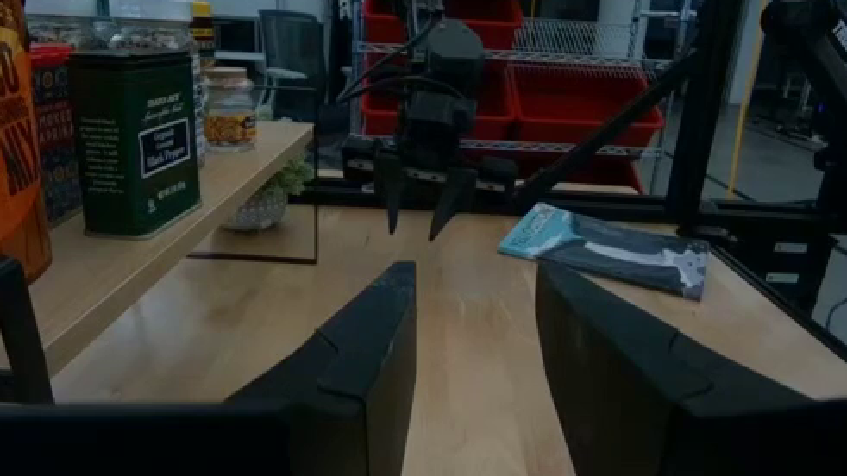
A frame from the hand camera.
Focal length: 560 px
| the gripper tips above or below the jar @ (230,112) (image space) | below |
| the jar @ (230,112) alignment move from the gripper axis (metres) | left: 0.158, down: 0.027 |
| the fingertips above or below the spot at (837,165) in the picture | below |
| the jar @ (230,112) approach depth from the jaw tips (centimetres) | 30.2 |
